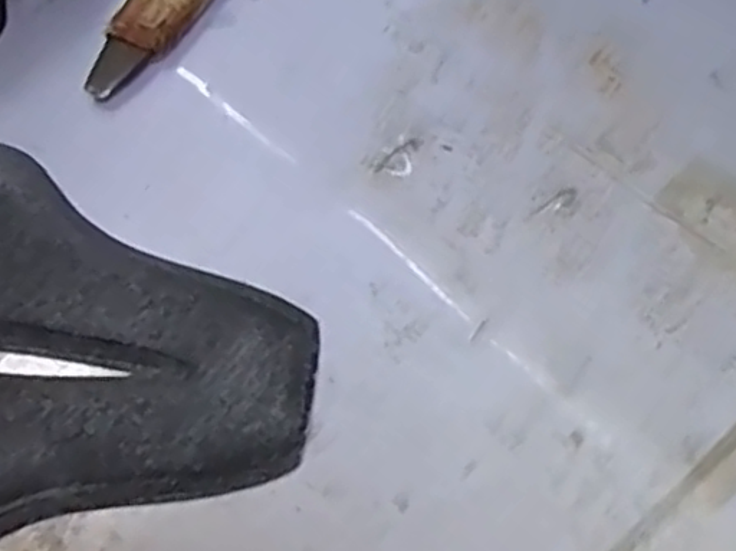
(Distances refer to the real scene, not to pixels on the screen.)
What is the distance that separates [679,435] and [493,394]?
0.072 meters

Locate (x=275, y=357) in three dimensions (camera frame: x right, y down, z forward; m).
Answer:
(-0.038, 0.033, 0.373)

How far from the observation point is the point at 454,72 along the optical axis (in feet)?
1.456

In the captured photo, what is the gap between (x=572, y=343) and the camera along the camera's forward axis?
38.0 cm

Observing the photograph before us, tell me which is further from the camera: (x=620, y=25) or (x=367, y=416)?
(x=620, y=25)

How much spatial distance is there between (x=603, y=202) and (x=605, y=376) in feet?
0.268

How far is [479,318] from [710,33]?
7.63 inches

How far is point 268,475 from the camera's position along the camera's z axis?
0.360 meters

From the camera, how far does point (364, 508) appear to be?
355 millimetres

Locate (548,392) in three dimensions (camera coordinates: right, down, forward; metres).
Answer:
(0.072, 0.046, 0.371)

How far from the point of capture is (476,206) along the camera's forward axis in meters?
0.411

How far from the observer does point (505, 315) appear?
0.386 m

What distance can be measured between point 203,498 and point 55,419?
0.069m

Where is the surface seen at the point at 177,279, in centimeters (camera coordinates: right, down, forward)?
(-8.3, 0.2, 39.4)

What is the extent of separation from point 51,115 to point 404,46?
17.8cm

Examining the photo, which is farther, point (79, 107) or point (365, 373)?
point (79, 107)

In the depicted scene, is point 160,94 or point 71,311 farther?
point 160,94

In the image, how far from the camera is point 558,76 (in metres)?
0.439

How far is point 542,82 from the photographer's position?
438 mm

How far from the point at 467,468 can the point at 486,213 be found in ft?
0.376

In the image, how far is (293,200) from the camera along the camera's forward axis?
415 mm
